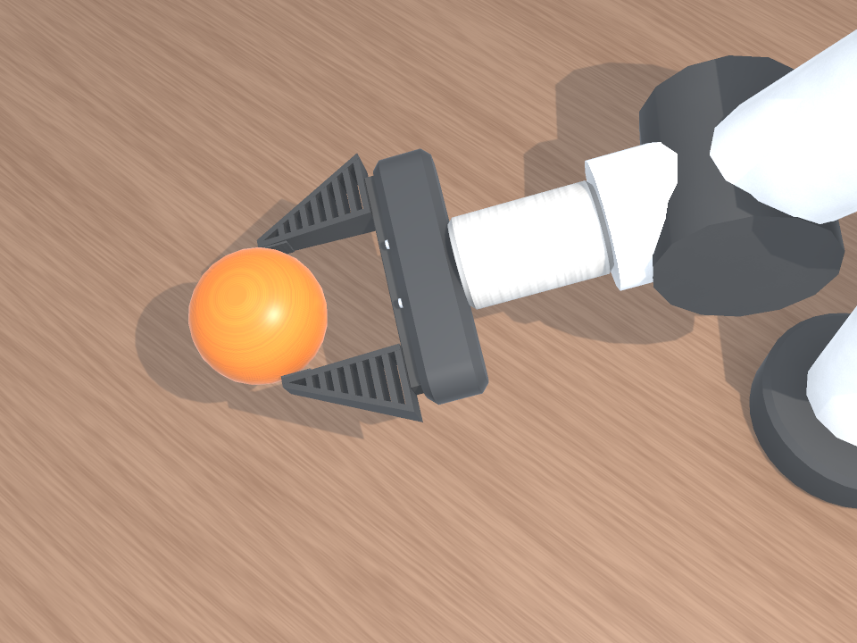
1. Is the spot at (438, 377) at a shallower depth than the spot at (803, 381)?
Yes
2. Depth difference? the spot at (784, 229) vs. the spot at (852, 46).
About 65 millimetres
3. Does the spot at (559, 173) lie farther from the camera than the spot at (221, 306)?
Yes
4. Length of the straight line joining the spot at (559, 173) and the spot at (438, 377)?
About 279 millimetres
